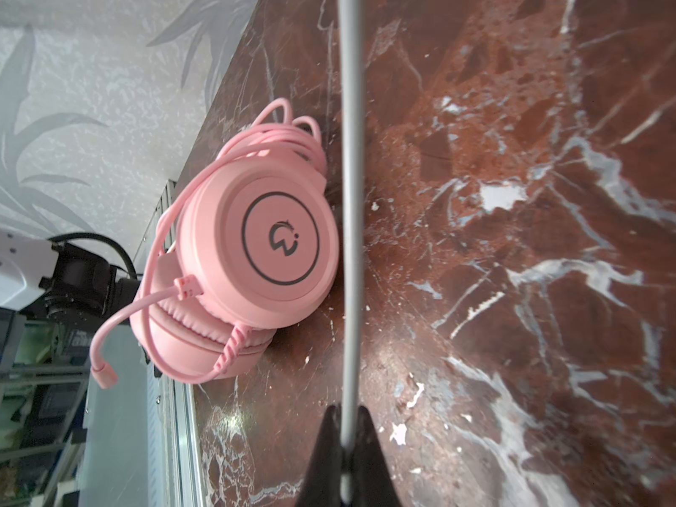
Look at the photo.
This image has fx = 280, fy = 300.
Give me the depth of the pink headphones located at 255,245.
(1) 15.9 centimeters
(2) 30.4 centimeters
(3) 8.3 centimeters
(4) 4.3 centimeters
Answer:
1
depth check: pixel 83,193 beyond pixel 418,28?
(1) No
(2) Yes
Answer:
2
Measured from the camera, is pixel 380,260 farther than pixel 427,274?
(1) No
(2) Yes
Answer:
2
Could you estimate how far pixel 536,346 is from the camera?
(1) 11.6 centimeters
(2) 22.1 centimeters
Answer:
1
